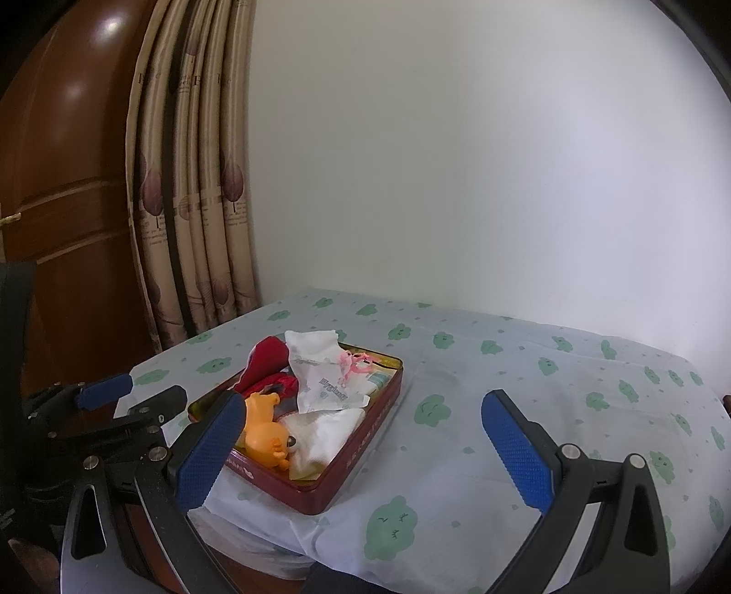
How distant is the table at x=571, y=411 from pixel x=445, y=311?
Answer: 394 millimeters
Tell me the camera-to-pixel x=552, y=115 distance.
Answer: 403 millimeters
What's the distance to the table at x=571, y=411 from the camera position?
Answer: 309 millimeters
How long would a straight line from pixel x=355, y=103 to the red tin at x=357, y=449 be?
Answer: 776 millimeters
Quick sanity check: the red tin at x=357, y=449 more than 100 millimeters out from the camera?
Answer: yes
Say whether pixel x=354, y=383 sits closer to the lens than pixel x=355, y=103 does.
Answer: yes
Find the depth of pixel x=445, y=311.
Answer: 659 millimeters
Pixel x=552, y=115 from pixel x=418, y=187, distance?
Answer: 386 millimeters
